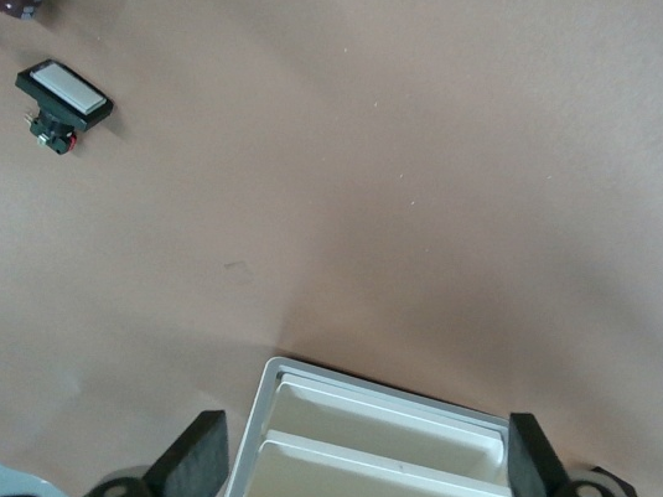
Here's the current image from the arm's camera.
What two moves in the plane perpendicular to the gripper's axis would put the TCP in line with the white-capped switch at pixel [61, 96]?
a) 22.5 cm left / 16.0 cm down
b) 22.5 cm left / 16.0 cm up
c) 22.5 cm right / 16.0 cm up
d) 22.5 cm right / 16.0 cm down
b
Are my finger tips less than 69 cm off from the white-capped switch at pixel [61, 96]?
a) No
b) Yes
b
